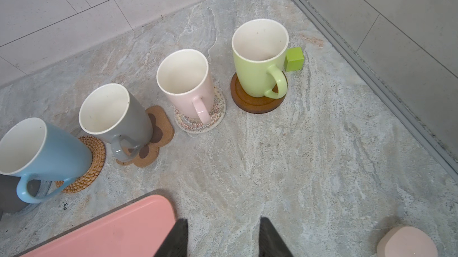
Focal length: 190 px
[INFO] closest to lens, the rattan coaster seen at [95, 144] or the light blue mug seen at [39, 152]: The light blue mug
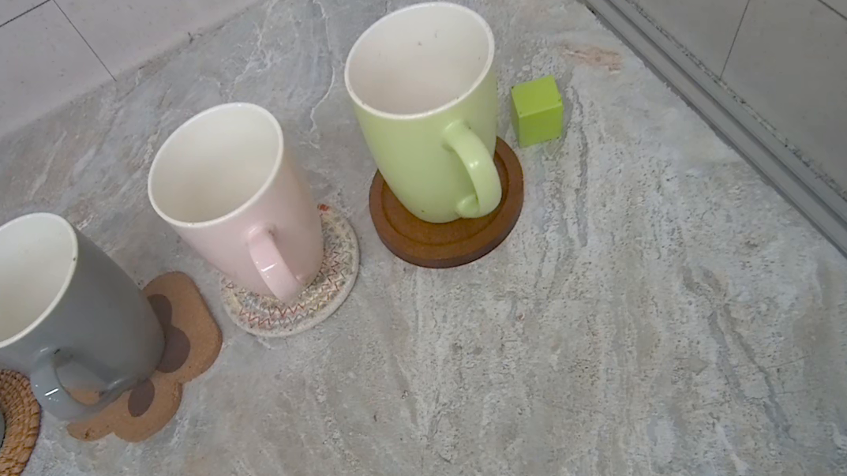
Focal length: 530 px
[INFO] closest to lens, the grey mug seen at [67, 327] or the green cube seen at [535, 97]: The grey mug
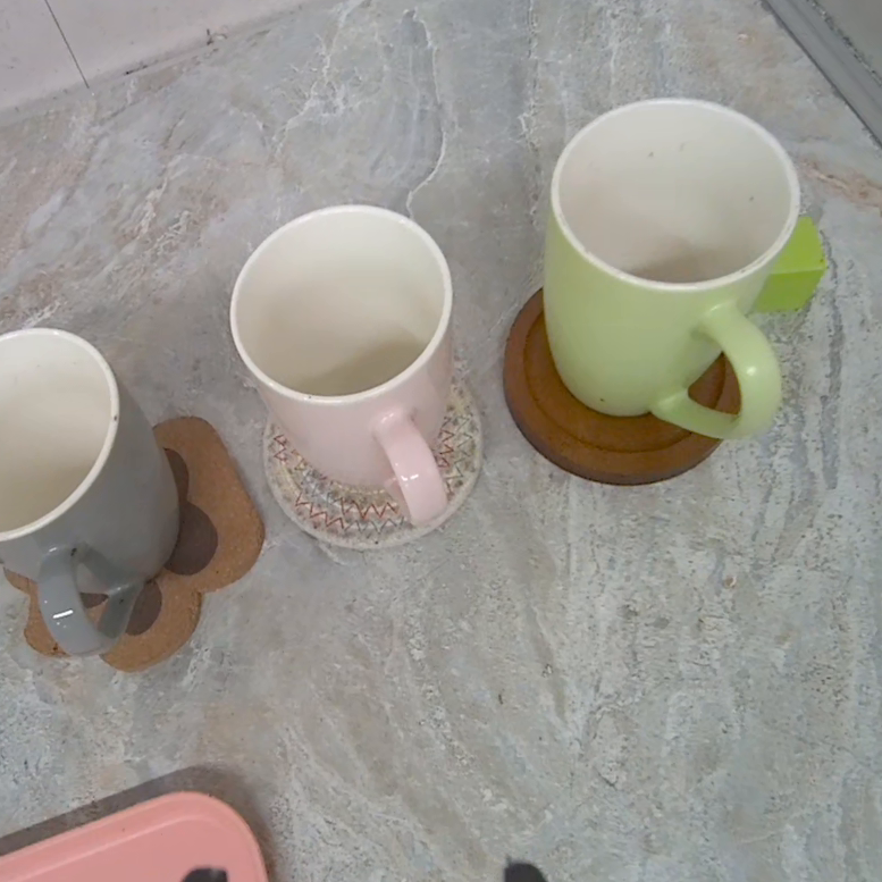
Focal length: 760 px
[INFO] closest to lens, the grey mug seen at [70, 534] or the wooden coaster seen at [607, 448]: The grey mug
